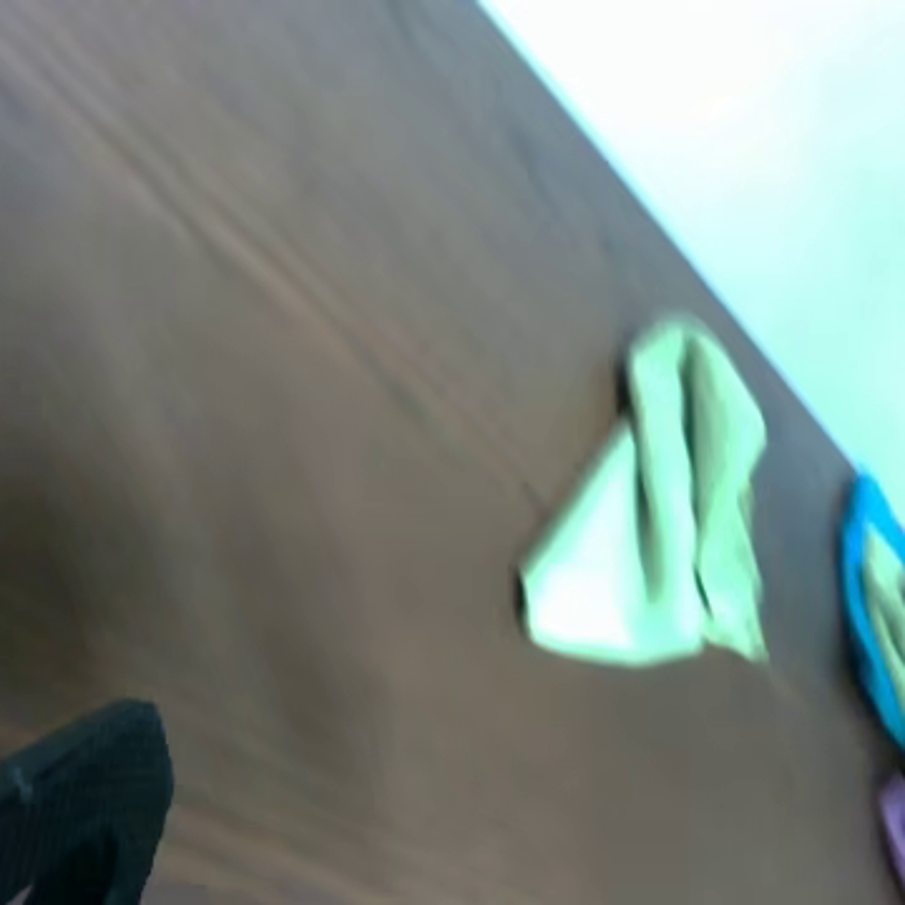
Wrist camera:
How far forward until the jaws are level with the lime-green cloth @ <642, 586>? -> Close to 27.9 centimeters.
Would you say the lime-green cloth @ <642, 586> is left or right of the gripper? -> Hmm, right.
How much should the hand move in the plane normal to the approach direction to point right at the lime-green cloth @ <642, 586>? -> Go 5.7 centimeters to the right and 17.6 centimeters down.
